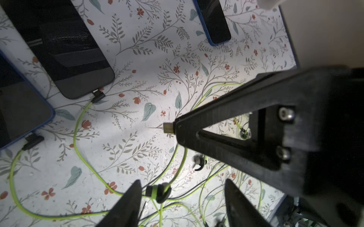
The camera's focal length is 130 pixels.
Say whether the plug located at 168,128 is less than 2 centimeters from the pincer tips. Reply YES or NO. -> NO.
